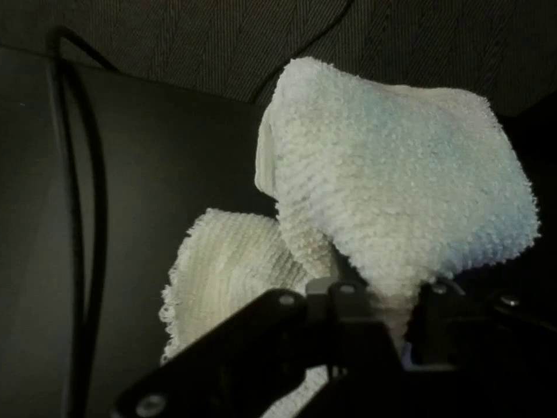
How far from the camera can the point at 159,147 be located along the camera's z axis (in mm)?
282

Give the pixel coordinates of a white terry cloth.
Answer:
(402,175)

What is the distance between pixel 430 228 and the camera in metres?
0.14

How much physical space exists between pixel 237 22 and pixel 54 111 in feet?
2.82

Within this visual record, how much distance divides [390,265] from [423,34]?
3.361 ft

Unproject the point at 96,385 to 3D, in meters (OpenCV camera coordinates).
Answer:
(-0.118, 0.115, 0.281)

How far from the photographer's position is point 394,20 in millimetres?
1017

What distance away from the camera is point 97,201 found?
28.6 centimetres

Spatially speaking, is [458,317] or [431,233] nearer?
[458,317]

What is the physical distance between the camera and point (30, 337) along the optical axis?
0.946 ft

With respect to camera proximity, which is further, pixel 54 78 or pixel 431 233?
pixel 54 78

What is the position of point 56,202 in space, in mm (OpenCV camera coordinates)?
(-148, -4, 289)

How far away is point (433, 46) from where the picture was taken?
1004 mm

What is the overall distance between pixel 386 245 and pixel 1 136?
282mm

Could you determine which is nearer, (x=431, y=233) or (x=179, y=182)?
(x=431, y=233)

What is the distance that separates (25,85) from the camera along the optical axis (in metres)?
0.30

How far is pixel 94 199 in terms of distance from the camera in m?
0.29

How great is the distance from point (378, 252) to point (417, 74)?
984 millimetres
